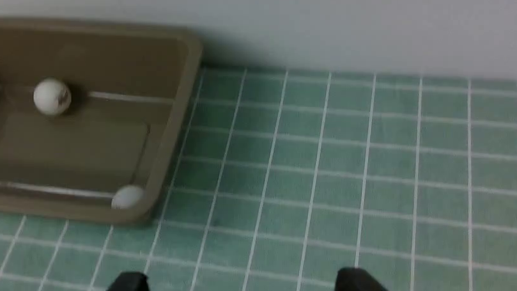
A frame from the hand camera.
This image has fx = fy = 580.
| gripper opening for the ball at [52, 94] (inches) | 1.6 |
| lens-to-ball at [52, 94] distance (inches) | 25.4 |
